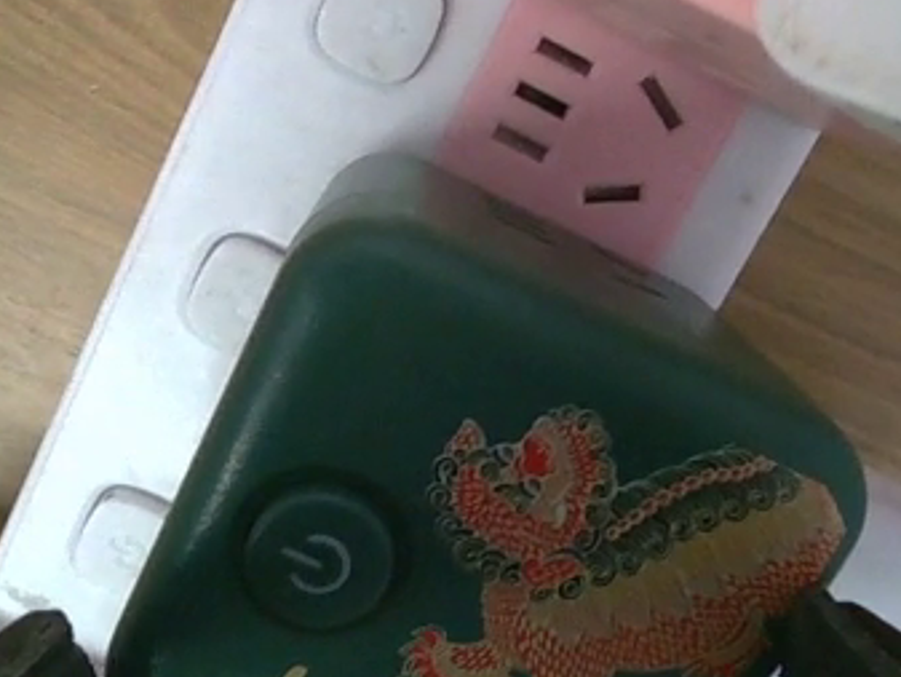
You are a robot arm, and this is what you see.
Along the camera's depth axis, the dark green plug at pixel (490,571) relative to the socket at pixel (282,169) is closer.
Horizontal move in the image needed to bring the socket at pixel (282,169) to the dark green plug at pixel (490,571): right.
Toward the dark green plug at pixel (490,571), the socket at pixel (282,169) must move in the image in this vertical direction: down.
